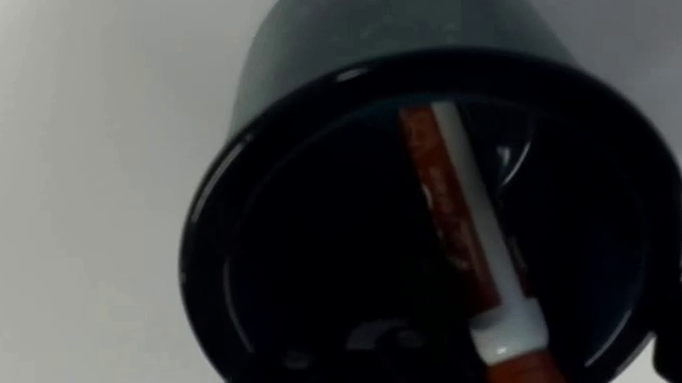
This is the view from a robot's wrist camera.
Depth estimate for the point at 166,114, please. Report lengths in inches. 8.9 inches.
How far back is the point at 73,377 relative to the point at 626,353, as seen by the camera? Report lengths in inches. 4.7 inches.
From where this photo was taken, how far away is the point at 439,35? Report lengths in inches. 5.2 inches.
how far away is the point at 528,39 from the camera in this shot
Report lengths in inches. 5.5 inches.
Estimate the distance between the camera and the point at 354,55. Report lengths in inches. 5.1 inches.
Estimate depth: the point at 155,13. Report lengths in inches. 8.3 inches.
Using depth, how far is the point at 528,39 from the point at 354,55? Report lengths in inches. 1.4 inches.
